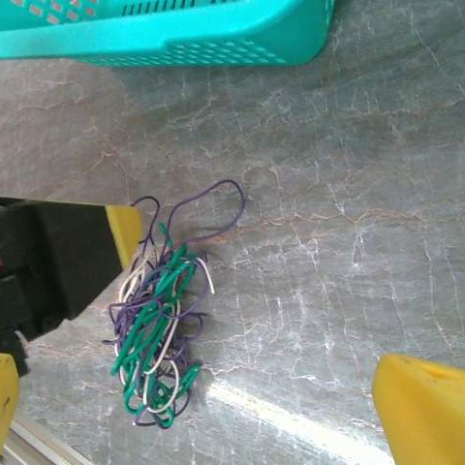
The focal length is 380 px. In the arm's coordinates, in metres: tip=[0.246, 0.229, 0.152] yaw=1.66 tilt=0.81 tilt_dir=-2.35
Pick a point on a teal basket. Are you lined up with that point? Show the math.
Teal basket: pixel (108, 33)
Where the gripper would land if it went straight down: (335, 321)
Error right in the image ~ -0.065 m
Error up in the image ~ 0.132 m
Image right, in the arm's axes = (cos(yaw), sin(yaw)) = (cos(1.66), sin(1.66)) = (-0.089, 0.996)
Image up, in the arm's axes = (-sin(yaw), cos(yaw)) = (-0.996, -0.089)
Move = error right * image right + error up * image up = -0.065 * (-0.089, 0.996) + 0.132 * (-0.996, -0.089) = (-0.126, -0.076) m
Target = tip + move = (0.246, 0.229) + (-0.126, -0.076) = (0.120, 0.153) m
Distance to move = sqrt((-0.126)**2 + (-0.076)**2) = 0.147 m
Lined up (within 0.02 m)? 0.147 >= 0.02, so no
